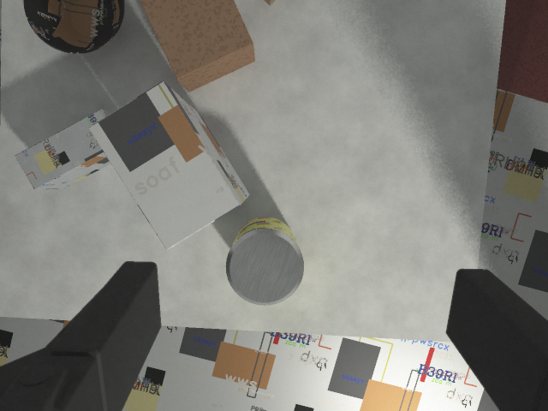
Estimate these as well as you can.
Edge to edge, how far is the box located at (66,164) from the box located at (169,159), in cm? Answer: 1.3 cm.
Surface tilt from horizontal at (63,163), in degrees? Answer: 0 degrees.
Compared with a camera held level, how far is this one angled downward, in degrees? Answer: 85 degrees.
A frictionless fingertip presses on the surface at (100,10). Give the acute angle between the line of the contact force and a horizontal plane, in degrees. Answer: 90 degrees.
